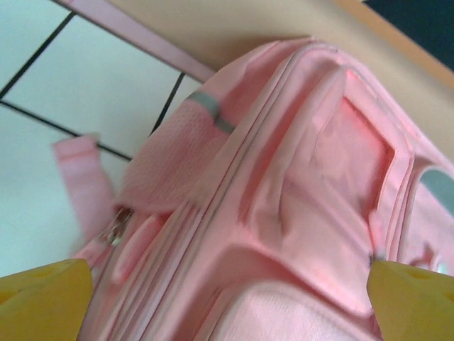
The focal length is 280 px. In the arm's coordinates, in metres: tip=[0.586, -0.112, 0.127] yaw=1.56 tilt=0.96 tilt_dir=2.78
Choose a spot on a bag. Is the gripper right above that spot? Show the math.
Bag: at (298, 177)
Where the gripper would land: (184, 280)
Gap right in the image ~ 0.066 m
Gap up in the image ~ 0.061 m
Image right, in the arm's axes = (cos(yaw), sin(yaw)) = (cos(1.56), sin(1.56)) = (0.011, 1.000)
Image up, in the arm's axes = (-sin(yaw), cos(yaw)) = (-1.000, 0.011)
Move = gap right * image right + gap up * image up = 0.066 * (0.011, 1.000) + 0.061 * (-1.000, 0.011) = (-0.060, 0.067) m
Target = tip + move = (0.586, -0.112) + (-0.060, 0.067) = (0.526, -0.045) m
Distance to move = sqrt((-0.060)**2 + 0.067**2) = 0.090 m
Lined up (within 0.02 m)? 0.090 >= 0.02, so no
